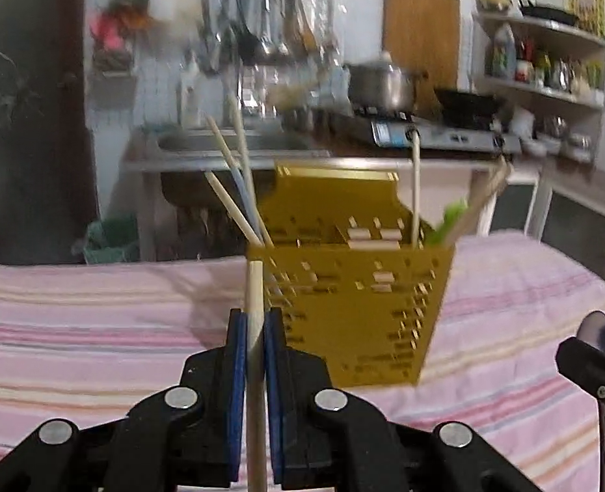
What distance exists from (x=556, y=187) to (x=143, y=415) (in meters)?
1.681

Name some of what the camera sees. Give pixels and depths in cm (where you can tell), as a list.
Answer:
- dark door (21, 62): 114.5 cm
- yellow perforated utensil holder (356, 297): 28.7 cm
- sink (190, 144)

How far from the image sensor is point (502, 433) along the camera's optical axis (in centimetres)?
27.2

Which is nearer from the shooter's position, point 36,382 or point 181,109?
point 36,382

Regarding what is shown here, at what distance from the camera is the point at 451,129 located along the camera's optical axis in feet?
4.236

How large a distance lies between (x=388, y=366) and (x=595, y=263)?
142.3 cm

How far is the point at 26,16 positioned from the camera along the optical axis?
107.4 centimetres

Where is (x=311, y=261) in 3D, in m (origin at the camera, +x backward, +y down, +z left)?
(-0.270, 0.010, -0.006)

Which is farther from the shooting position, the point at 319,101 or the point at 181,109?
the point at 319,101

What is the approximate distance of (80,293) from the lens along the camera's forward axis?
390 millimetres

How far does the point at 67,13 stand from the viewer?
44.39 inches

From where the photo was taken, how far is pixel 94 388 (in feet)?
0.912

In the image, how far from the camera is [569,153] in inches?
64.21

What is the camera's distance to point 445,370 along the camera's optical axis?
34.4 centimetres

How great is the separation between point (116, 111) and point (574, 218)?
5.996ft

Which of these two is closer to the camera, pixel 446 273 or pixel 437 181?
pixel 446 273

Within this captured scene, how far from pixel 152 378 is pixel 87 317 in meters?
0.113

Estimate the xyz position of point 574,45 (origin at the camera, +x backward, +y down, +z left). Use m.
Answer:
(-1.498, -0.964, -1.418)
